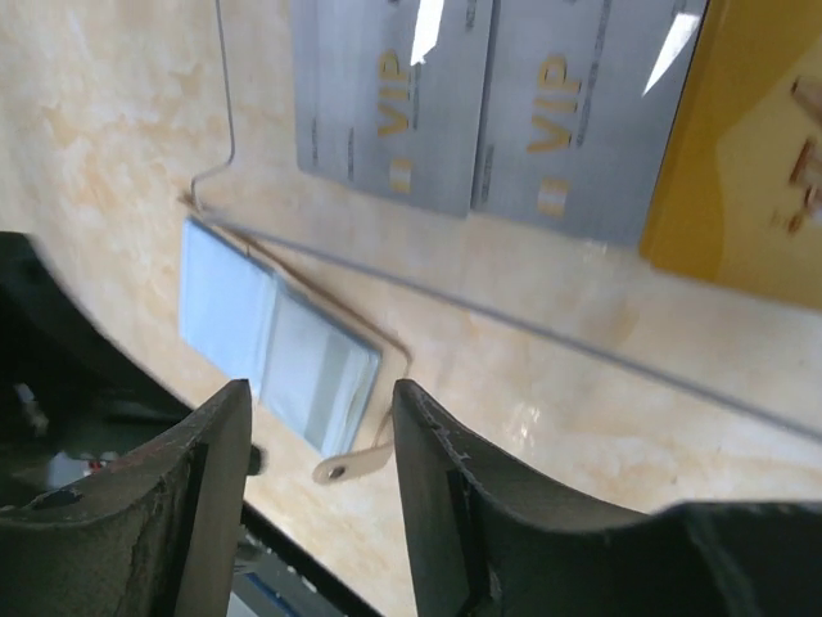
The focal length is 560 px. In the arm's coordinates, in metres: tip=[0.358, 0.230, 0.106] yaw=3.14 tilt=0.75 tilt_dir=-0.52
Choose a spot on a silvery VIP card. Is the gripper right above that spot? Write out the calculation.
Silvery VIP card: at (391, 54)
Where the gripper would land: (474, 275)
Offset right in the picture ≈ -0.032 m
Offset up in the picture ≈ 0.076 m
Picture right, in the arm's axes = (cos(yaw), sin(yaw)) = (cos(3.14), sin(3.14)) = (-1.000, 0.002)
Picture up, in the arm's axes = (-sin(yaw), cos(yaw)) = (-0.002, -1.000)
Move = offset right · picture right + offset up · picture up = -0.032 · (-1.000, 0.002) + 0.076 · (-0.002, -1.000) = (0.032, -0.076) m
Goal = tip + move = (0.358, 0.230) + (0.032, -0.076) = (0.390, 0.154) m
Length of the move = √(0.032² + (-0.076)²) = 0.082 m
Lined up (within 0.02 m)? 0.082 ≥ 0.02, so no
